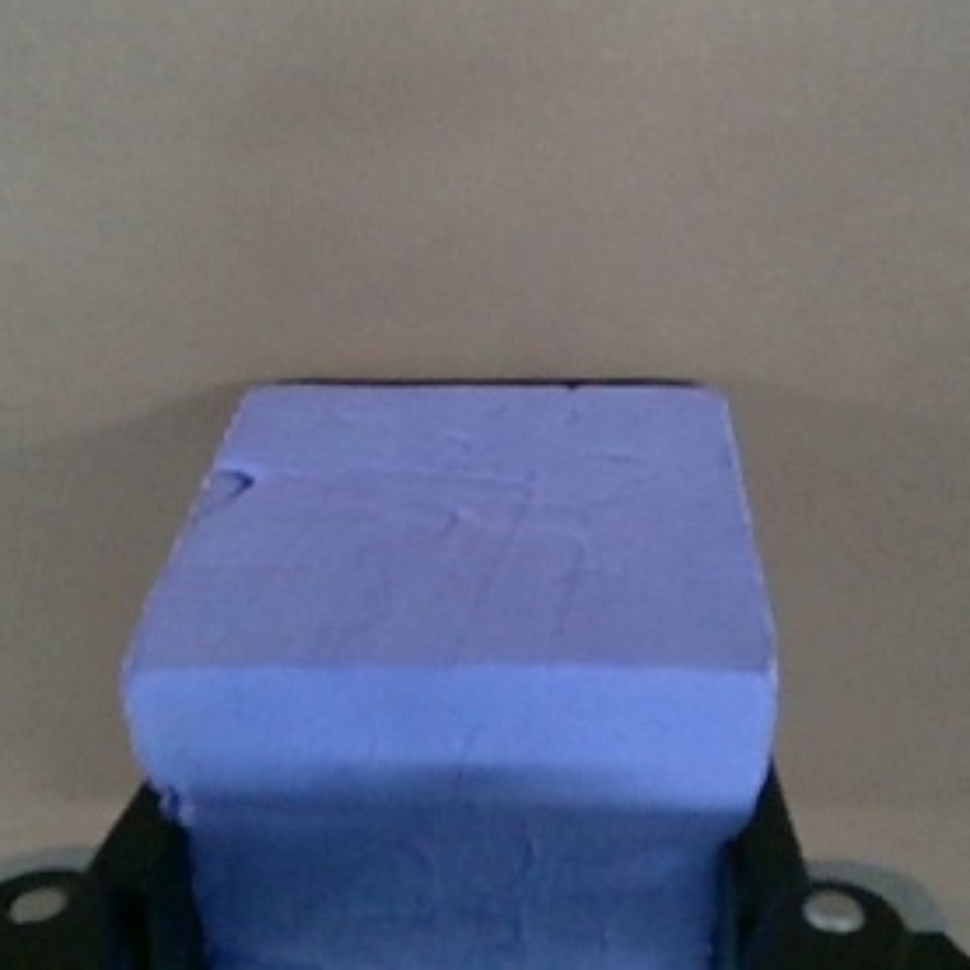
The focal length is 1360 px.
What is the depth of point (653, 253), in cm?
16.1
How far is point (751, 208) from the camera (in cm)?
15.9
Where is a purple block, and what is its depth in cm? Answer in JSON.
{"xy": [449, 670], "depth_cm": 11.7}
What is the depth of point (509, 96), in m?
0.153
